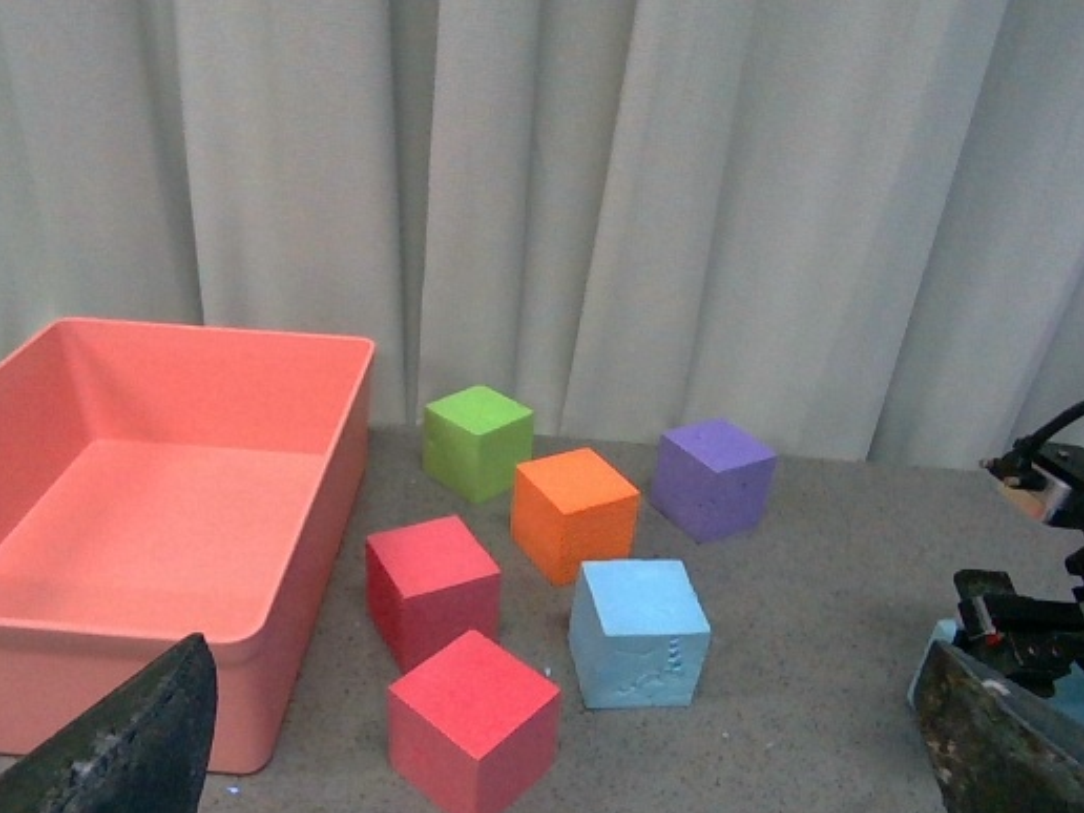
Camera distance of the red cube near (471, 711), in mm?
Close to 381 millimeters.
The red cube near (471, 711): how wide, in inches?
I'd estimate 3.3 inches.
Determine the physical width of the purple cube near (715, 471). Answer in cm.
It measures about 8.0 centimeters.
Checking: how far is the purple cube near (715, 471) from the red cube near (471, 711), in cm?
Looks like 27.5 centimeters.
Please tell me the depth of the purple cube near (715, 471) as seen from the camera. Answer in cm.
The camera is 56.8 centimeters from the purple cube near (715, 471).
